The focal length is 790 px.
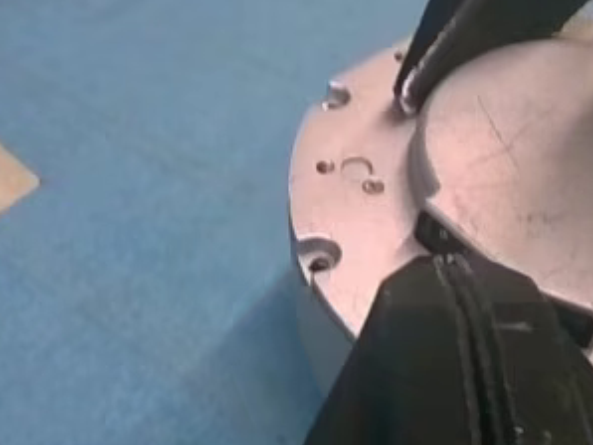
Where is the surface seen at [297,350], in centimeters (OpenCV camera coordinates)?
(0.1, 2.4, 14.5)

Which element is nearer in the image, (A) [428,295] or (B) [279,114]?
(A) [428,295]

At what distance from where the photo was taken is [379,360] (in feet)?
0.241

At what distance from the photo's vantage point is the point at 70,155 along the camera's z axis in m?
0.187

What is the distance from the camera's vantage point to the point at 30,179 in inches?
7.15

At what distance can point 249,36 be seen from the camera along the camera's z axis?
0.220 metres

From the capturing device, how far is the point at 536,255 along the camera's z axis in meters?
0.103

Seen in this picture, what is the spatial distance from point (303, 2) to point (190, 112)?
6.0cm

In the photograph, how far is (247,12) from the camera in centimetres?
22.9

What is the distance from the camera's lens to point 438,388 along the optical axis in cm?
6.7

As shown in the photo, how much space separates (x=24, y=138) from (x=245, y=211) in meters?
0.061

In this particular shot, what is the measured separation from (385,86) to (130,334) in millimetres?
66

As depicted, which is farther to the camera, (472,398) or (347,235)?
(347,235)

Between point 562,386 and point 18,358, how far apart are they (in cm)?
11.0

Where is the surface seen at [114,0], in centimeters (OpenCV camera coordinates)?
(-5.4, -6.7, 23.7)

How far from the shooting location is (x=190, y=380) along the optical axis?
5.60 inches

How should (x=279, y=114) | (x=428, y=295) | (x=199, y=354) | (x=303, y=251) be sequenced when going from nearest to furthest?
(x=428, y=295) → (x=303, y=251) → (x=199, y=354) → (x=279, y=114)

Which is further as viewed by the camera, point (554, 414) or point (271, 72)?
point (271, 72)

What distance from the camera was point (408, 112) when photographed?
131mm

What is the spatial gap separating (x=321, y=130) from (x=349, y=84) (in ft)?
0.042

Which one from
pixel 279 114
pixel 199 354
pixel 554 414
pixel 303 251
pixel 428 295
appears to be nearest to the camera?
pixel 554 414

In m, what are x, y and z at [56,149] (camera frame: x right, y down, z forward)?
(-0.056, -0.017, 0.188)

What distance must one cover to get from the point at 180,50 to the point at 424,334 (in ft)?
0.523
